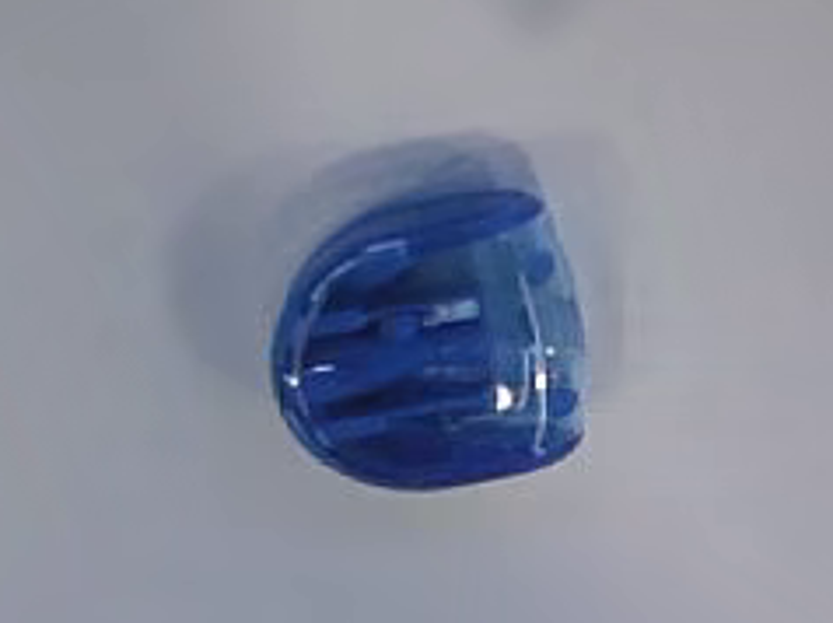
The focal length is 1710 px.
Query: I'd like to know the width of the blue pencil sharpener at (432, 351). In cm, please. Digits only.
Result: 4.0
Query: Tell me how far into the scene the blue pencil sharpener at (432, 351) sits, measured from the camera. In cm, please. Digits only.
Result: 22.2
